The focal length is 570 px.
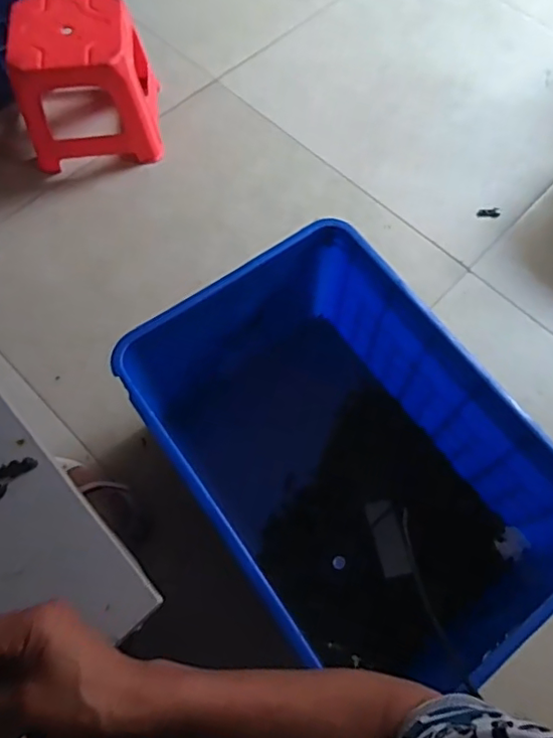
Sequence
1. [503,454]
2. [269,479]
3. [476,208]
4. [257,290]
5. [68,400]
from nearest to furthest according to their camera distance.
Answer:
[503,454] < [257,290] < [269,479] < [68,400] < [476,208]

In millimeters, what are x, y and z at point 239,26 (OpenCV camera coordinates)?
(-99, -942, 1533)

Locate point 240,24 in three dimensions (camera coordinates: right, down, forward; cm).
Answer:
(-9.7, -94.9, 153.6)

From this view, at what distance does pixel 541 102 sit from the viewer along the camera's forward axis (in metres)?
1.441

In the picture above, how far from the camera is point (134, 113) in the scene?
129.0cm

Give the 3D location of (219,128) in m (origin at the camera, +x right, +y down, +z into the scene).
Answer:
(-0.141, -0.606, 1.419)

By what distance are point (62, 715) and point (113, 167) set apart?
4.073 feet

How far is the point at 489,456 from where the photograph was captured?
878mm

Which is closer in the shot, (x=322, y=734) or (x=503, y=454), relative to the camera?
(x=322, y=734)

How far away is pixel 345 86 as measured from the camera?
4.787 ft

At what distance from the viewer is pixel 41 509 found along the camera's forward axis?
47.8cm

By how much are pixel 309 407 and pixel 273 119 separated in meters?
0.773

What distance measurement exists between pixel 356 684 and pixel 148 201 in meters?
1.242

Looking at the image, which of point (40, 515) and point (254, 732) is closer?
point (254, 732)

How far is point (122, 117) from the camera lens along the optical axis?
1.280 meters

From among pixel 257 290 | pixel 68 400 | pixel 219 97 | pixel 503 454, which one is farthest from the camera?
pixel 219 97

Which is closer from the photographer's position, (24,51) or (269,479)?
(269,479)

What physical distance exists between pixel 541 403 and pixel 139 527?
80.4 cm

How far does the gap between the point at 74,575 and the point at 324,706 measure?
0.208 metres

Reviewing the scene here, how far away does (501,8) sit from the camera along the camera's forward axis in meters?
1.557

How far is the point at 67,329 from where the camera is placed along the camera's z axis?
3.930ft

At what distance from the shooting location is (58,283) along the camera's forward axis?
1.214 metres

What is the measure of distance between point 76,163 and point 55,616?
120.4 cm
